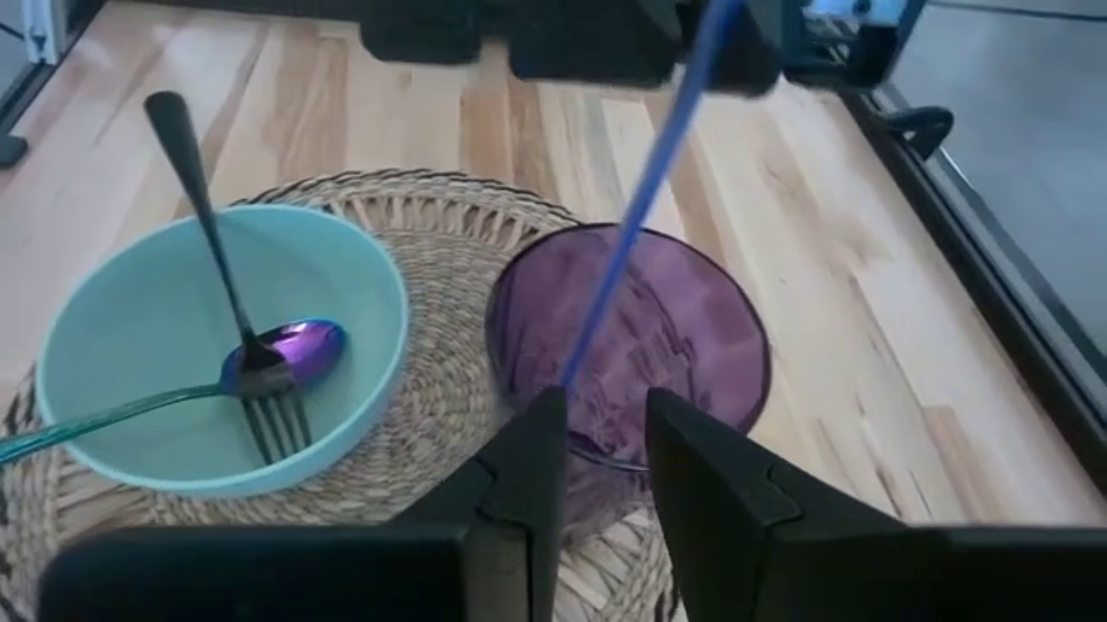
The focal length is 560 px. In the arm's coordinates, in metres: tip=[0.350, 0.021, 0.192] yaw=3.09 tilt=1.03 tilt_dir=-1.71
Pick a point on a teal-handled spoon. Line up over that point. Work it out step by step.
Teal-handled spoon: pixel (286, 353)
Where the gripper would land: (516, 611)
Gap right in the image ≈ -0.128 m
Gap up in the image ≈ 0.110 m
Image right, in the arm's axes = (cos(yaw), sin(yaw)) = (cos(3.09), sin(3.09)) = (-0.999, 0.052)
Image up, in the arm's axes = (-sin(yaw), cos(yaw)) = (-0.052, -0.999)
Move = gap right × image right + gap up × image up = -0.128 × (-0.999, 0.052) + 0.110 × (-0.052, -0.999) = (0.122, -0.117) m
Goal = tip + move = (0.350, 0.021) + (0.122, -0.117) = (0.472, -0.096) m
Distance to move = √(0.122² + (-0.117)²) = 0.169 m
Already lined up (within 0.02 m)? 0.169 ≥ 0.02, so no
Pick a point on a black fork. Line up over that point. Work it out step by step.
Black fork: pixel (220, 260)
Where the gripper would land: (516, 611)
Gap right in the image ≈ -0.163 m
Gap up in the image ≈ 0.142 m
Image right, in the arm's axes = (cos(yaw), sin(yaw)) = (cos(3.09), sin(3.09)) = (-0.999, 0.052)
Image up, in the arm's axes = (-sin(yaw), cos(yaw)) = (-0.052, -0.999)
Move = gap right × image right + gap up × image up = -0.163 × (-0.999, 0.052) + 0.142 × (-0.052, -0.999) = (0.155, -0.150) m
Goal = tip + move = (0.350, 0.021) + (0.155, -0.150) = (0.505, -0.129) m
Distance to move = √(0.155² + (-0.150)²) = 0.216 m
Already lined up (within 0.02 m)? 0.216 ≥ 0.02, so no
